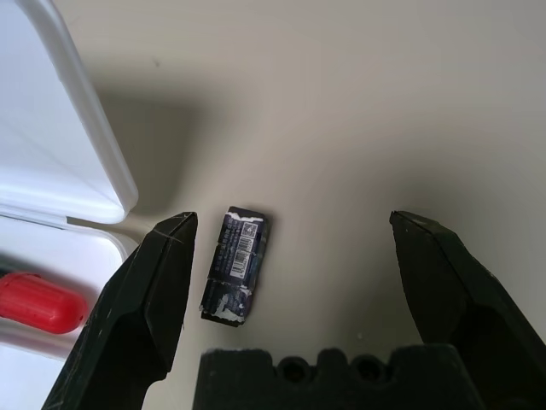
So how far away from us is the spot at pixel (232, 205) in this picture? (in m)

Roughly 0.138 m

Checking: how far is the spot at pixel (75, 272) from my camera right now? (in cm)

Roughly 13.4 cm

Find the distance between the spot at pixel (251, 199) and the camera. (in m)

Roughly 0.137 m

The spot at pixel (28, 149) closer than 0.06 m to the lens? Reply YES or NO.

NO

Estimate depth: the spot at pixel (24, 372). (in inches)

Roughly 5.1 in

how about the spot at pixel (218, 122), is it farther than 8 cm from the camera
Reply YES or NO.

YES

